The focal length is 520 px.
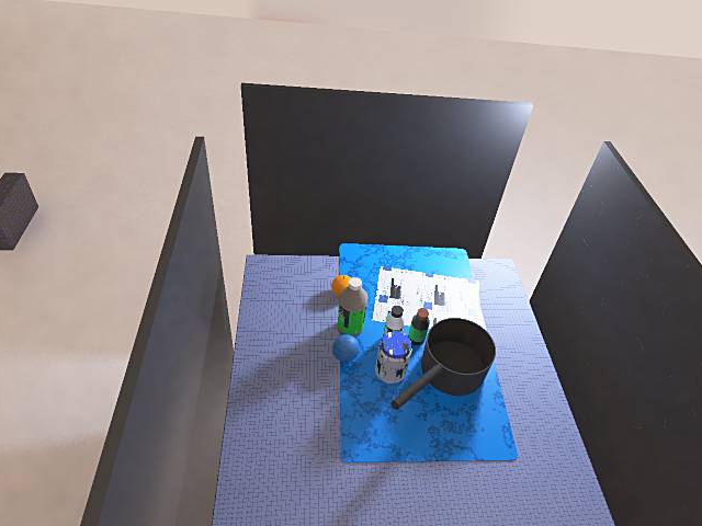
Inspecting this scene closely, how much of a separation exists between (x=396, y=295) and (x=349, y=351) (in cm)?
27.9

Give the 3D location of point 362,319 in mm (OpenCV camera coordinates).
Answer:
(30, 143, 1324)

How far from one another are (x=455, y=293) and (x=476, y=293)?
0.207 ft

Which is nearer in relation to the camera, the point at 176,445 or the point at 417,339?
the point at 176,445

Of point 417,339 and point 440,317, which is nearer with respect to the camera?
point 417,339

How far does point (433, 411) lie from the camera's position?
4.004ft

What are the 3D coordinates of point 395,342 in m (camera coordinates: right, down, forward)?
(0.104, 0.185, 1.212)

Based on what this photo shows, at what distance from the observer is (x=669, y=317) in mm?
1078

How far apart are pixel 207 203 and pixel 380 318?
1.753 feet

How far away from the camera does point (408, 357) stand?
1210mm

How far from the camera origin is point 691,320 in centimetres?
101.4

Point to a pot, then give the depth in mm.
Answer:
(457,355), 1335 mm

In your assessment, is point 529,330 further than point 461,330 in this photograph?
Yes

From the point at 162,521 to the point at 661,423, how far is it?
1.029 metres

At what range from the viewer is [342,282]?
1.419 metres

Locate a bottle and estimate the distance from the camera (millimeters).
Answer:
(394, 320), 1280 millimeters

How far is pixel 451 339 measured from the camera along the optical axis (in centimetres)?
136.1

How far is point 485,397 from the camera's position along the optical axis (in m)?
1.256

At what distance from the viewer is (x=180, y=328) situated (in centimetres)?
107.6
